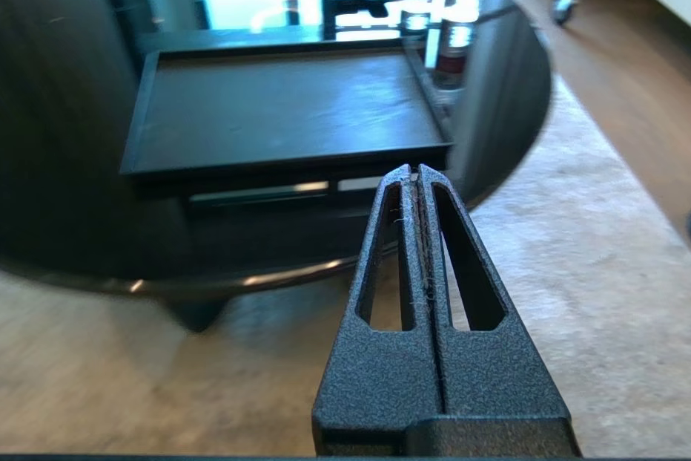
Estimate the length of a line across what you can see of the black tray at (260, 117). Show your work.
Actual span ≈ 33.9 cm
Edge pixels: (131, 125), (439, 108)
Span in pixels = √((439 − 131)² + (125 − 108)²) = 308 px
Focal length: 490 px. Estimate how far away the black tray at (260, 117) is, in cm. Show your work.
Distance = focal length × actual span / span in pixels = 490 × 33.9 / 308 = 53.9 cm
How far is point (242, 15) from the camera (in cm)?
73.7
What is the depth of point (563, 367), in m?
0.864
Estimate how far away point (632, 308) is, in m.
0.951
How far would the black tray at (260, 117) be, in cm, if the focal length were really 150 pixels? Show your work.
Distance = focal length × actual span / span in pixels = 150 × 33.9 / 308 = 16.5 cm
